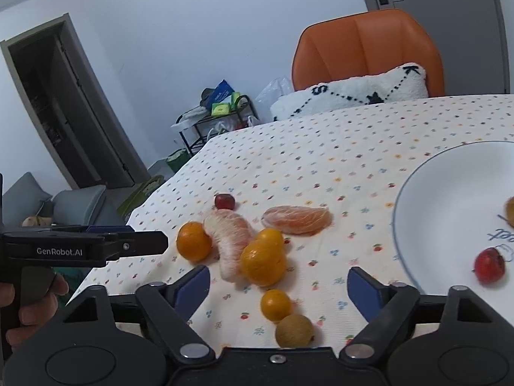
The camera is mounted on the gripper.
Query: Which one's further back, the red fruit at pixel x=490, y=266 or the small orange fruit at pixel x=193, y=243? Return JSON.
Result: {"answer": "small orange fruit"}
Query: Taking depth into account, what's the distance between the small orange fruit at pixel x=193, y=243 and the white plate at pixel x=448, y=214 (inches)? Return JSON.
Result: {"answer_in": 9.7}
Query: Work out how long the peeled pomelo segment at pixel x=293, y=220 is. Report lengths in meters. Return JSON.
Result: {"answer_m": 0.071}
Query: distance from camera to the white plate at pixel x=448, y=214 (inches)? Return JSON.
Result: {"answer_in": 8.4}
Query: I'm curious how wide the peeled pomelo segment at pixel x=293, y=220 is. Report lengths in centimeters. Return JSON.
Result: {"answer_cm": 2.7}
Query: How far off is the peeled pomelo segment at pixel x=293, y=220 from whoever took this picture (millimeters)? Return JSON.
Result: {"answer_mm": 268}
